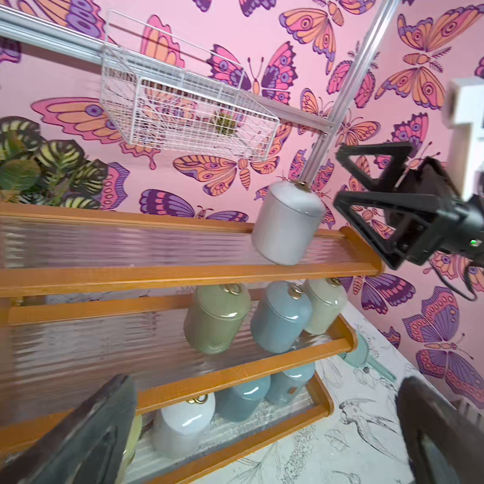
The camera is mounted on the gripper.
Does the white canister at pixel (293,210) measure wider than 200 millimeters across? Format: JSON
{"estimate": false}
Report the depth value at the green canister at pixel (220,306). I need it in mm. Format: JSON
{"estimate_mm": 333}
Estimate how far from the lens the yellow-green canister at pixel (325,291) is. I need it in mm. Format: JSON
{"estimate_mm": 442}
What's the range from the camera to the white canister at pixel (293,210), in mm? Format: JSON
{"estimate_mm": 302}
